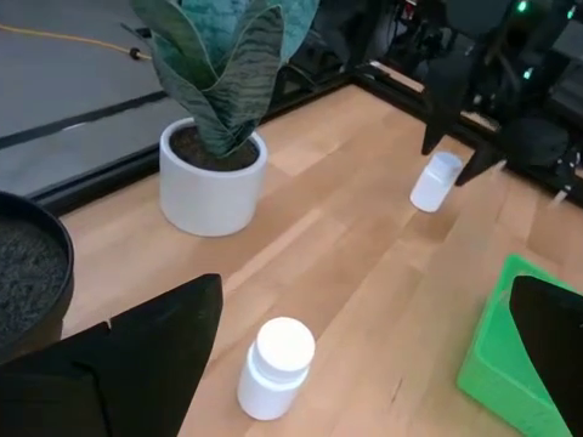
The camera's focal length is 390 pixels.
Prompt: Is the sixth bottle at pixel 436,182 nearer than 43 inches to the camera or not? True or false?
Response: True.

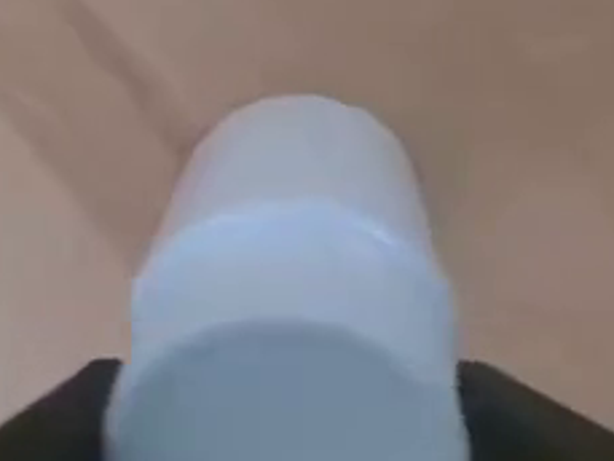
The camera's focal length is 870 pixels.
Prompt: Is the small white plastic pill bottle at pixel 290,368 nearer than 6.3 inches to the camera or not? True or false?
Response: True.

